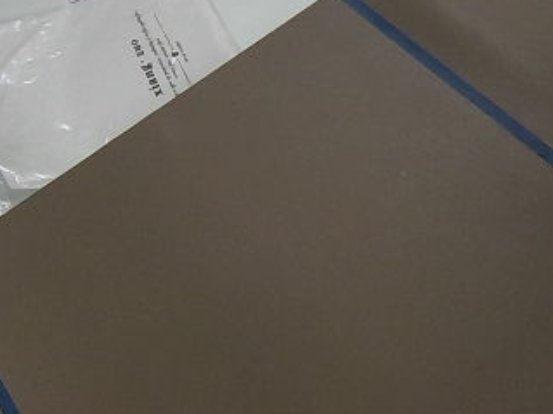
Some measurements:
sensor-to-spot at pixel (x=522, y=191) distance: 22.2 inches.
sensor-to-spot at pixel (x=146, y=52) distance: 32.9 inches.
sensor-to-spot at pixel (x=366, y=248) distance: 22.0 inches.
